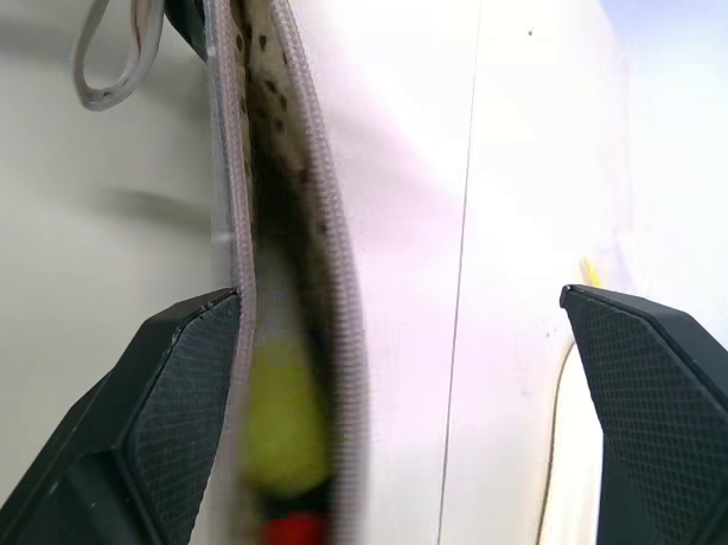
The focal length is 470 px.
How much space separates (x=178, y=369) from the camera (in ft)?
0.226

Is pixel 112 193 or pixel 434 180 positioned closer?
pixel 112 193

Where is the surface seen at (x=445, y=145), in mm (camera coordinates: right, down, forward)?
(55, -87, 320)

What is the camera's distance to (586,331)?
94 mm

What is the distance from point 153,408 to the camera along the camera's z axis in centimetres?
6.2

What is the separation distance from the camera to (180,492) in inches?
2.68

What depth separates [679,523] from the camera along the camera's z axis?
66 millimetres

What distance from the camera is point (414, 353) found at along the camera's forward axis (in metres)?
0.262

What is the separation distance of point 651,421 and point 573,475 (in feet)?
0.990

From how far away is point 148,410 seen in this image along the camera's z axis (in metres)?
0.062

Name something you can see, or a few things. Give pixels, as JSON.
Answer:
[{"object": "highlighter", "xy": [280, 431]}]

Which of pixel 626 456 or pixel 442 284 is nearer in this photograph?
pixel 626 456

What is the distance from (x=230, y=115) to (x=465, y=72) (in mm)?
306

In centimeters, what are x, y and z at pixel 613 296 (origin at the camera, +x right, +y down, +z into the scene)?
(4.7, 0.5, 8.8)

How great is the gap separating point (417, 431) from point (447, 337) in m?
0.061

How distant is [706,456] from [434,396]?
0.703 ft

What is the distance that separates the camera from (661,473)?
0.070 m

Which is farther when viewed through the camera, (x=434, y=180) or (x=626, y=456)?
(x=434, y=180)
